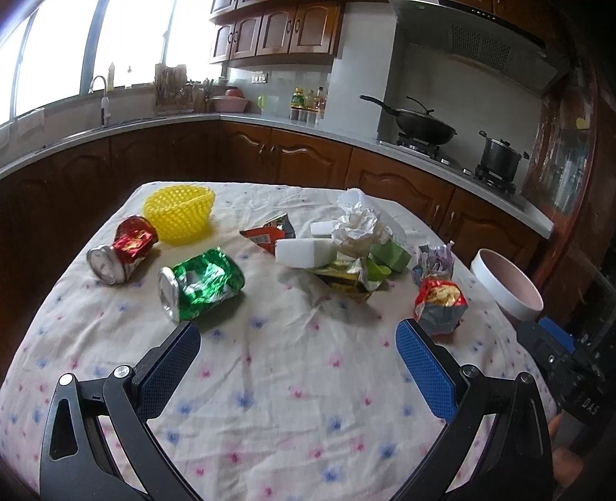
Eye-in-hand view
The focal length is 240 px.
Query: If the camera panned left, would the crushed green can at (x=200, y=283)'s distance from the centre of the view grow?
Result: No
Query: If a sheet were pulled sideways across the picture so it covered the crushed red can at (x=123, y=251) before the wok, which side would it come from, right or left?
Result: Left
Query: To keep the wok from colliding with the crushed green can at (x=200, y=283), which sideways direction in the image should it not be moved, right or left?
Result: Left
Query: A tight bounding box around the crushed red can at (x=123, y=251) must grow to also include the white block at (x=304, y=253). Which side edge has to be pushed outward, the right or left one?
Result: Right
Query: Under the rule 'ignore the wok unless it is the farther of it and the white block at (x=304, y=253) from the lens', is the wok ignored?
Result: No
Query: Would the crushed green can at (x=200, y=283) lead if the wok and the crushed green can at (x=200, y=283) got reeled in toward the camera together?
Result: Yes
